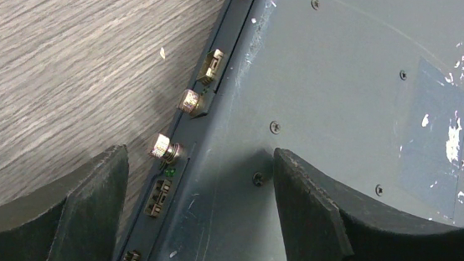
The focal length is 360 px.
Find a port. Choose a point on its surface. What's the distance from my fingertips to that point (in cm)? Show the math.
Where the fingertips would meet: pixel (198, 154), depth ~ 14.9 cm
Port: pixel (162, 188), depth ~ 14.8 cm
Ahead = object depth - fingertip depth = 14.8 - 14.9 = -0.1 cm
Right of the fingertips ~ -1.5 cm
Down from the fingertips ~ 1.4 cm
Distance = sqrt(ahead**2 + right**2 + down**2) = sqrt((-0.1)**2 + (-1.5)**2 + 1.4**2) = 2.1 cm
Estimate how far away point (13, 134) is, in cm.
14.9
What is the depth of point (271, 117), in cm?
15.8
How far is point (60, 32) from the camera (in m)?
0.164
